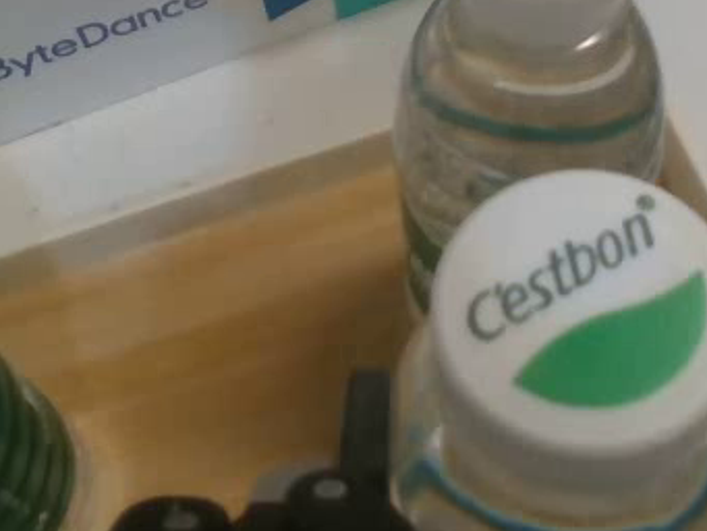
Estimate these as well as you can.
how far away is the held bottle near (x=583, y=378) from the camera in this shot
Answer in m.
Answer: Approximately 0.140m.
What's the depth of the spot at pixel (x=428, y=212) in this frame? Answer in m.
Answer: It's roughly 0.288m from the lens.
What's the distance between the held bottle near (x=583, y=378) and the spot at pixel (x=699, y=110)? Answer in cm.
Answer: approx 29.6cm
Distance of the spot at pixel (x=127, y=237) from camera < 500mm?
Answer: Yes
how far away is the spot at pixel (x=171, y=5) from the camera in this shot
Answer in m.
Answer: It's roughly 0.398m from the lens.
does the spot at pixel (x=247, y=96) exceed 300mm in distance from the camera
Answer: Yes
